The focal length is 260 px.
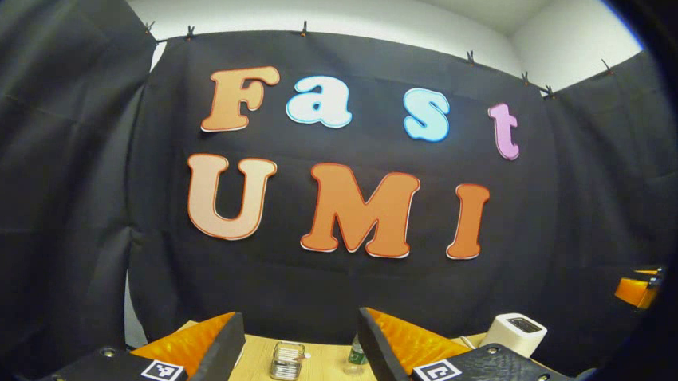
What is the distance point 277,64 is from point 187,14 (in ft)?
2.718

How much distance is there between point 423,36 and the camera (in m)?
0.971

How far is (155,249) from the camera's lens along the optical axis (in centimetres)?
74.3

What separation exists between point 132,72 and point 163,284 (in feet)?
3.274

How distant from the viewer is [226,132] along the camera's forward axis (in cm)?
81.6

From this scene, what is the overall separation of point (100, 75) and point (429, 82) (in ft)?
4.010

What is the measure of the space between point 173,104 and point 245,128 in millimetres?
347

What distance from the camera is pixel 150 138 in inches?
29.93

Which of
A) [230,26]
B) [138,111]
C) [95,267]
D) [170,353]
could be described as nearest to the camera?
[170,353]

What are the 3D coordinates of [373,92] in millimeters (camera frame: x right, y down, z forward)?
(136, -400, 856)

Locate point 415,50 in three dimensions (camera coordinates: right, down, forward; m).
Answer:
(0.336, -0.635, 0.863)

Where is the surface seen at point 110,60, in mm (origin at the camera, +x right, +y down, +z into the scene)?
(-818, -568, 531)

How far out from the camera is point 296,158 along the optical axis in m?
0.819

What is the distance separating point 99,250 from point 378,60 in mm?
1287

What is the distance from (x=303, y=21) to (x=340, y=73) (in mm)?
473

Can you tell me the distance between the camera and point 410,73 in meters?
0.855

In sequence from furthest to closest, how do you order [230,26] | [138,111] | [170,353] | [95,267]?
[230,26]
[138,111]
[95,267]
[170,353]

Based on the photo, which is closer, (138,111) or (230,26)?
(138,111)

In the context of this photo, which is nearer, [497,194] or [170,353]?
[170,353]

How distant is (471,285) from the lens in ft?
2.521

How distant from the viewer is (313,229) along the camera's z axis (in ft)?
2.627

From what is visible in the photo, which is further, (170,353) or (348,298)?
(348,298)

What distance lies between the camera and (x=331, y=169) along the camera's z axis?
2.672 feet
